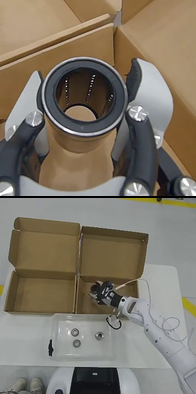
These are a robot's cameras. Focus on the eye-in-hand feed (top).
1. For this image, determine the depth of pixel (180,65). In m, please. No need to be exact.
0.18 metres
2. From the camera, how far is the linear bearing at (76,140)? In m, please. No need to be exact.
0.10 metres
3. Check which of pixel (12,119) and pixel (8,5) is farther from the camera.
pixel (8,5)
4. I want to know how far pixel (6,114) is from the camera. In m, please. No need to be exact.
0.21 metres
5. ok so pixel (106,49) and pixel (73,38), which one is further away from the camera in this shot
pixel (106,49)
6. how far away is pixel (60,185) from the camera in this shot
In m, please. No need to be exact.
0.20 metres
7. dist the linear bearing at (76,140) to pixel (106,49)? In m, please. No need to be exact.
0.16 metres
